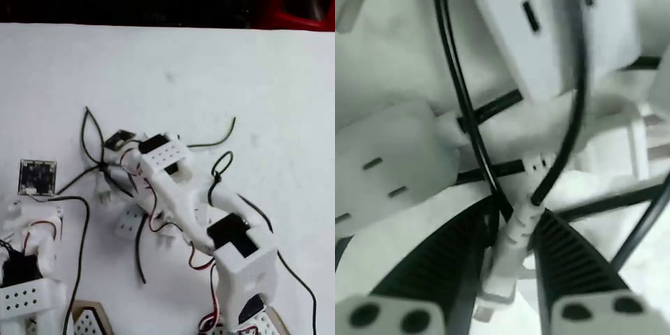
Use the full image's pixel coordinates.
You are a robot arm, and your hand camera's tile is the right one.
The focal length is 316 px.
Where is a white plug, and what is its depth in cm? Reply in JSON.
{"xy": [504, 269], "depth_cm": 11.3}
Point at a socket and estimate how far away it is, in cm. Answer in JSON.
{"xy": [370, 174], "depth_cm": 10.0}
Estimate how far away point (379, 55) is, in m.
0.100
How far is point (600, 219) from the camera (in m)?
0.133
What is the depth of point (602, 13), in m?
0.070
